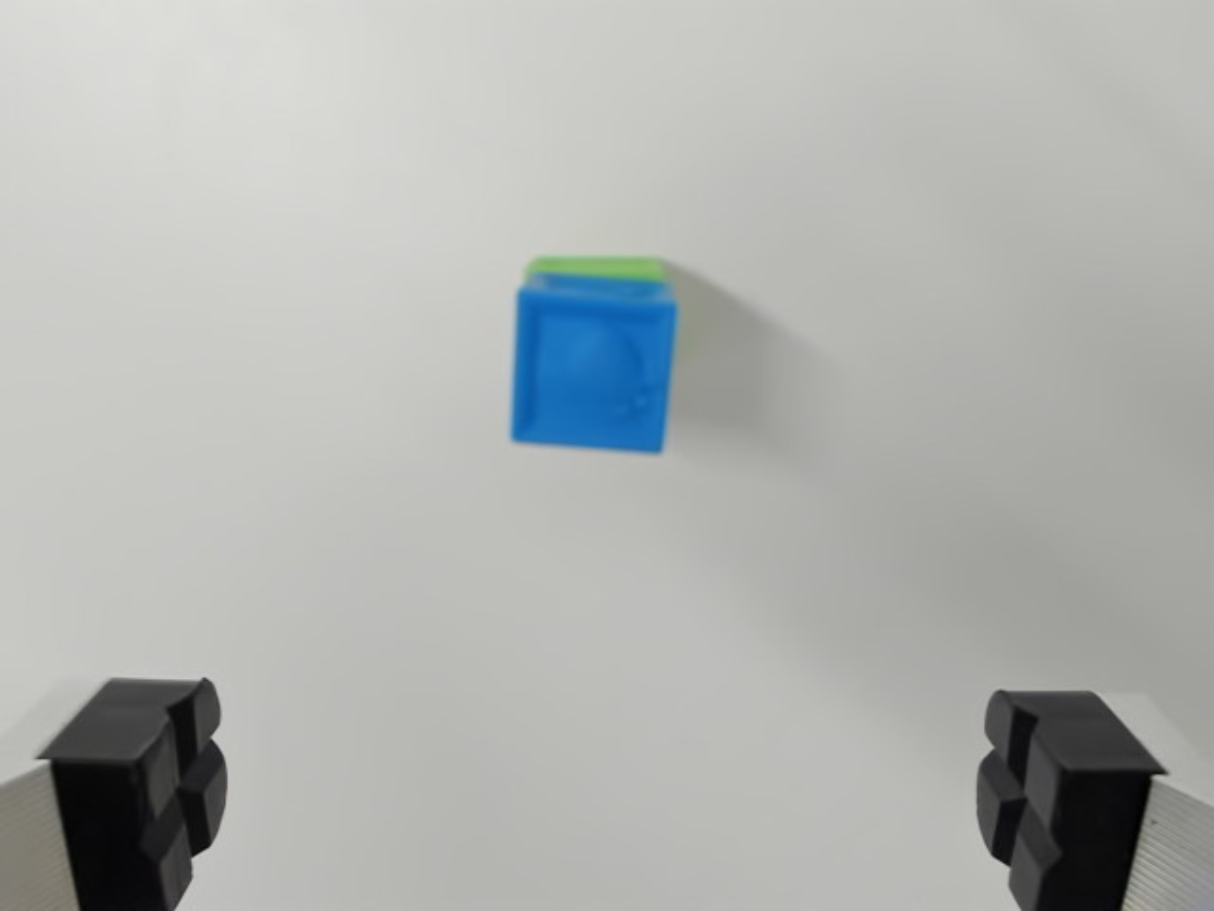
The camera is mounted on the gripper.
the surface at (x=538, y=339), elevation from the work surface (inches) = 4.0
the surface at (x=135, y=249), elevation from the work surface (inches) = 0.0
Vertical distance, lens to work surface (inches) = 16.6
